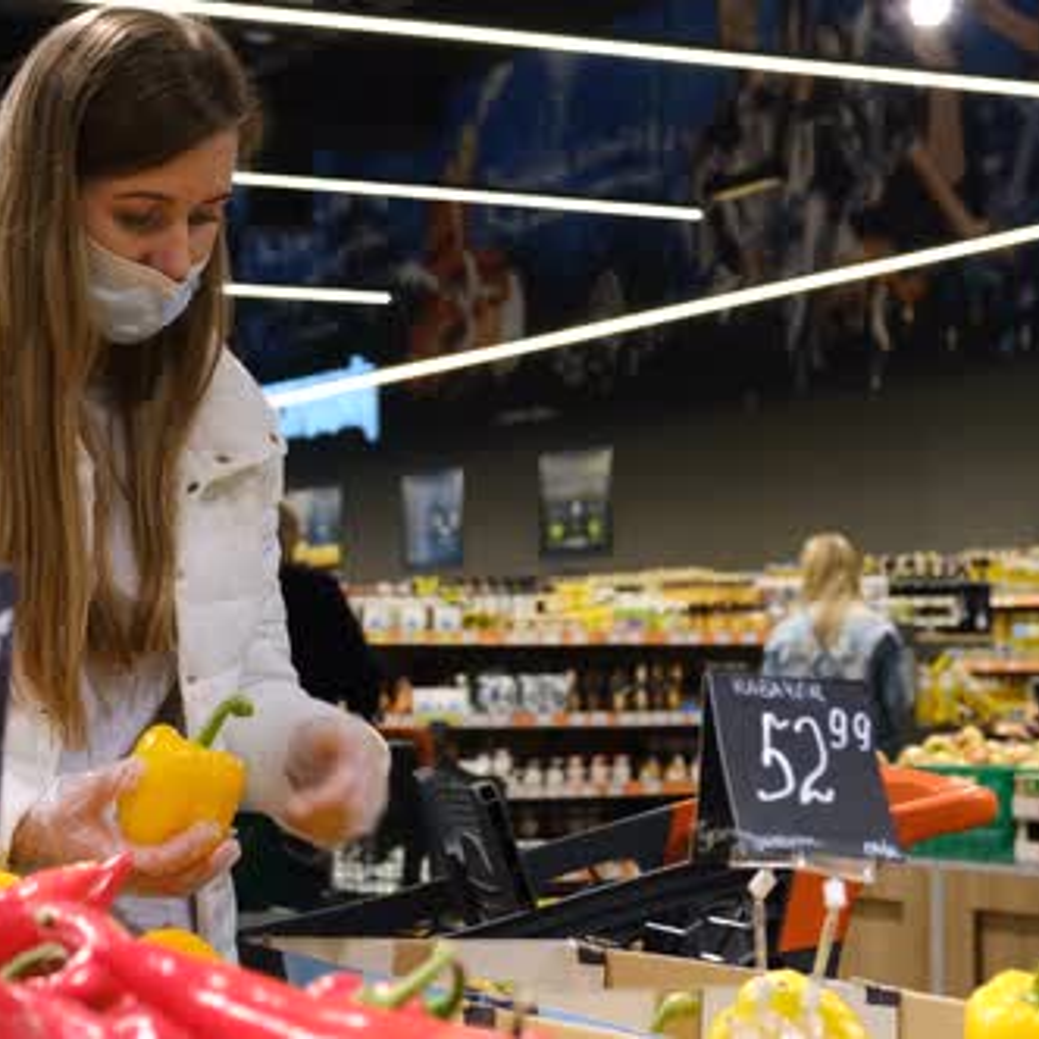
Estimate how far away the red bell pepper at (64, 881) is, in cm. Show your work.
Endpoints: (13, 891), (132, 865)
True size ≈ 6.6 cm
Apparent size = √((132 − 13)² + (891 − 865)²) = 122 px
Focal length ≈ 2420 px
Distance from the camera = focal length × true size / apparent size = 2420 × 6.6 / 122 = 130.9 cm
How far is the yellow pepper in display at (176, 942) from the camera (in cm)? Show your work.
Endpoints: (143, 932), (222, 959)
True size ≈ 5.1 cm
Apparent size = √((222 − 143)² + (959 − 932)²) = 83 px
Distance from the camera = focal length × true size / apparent size = 2420 × 5.1 / 83 = 148.7 cm
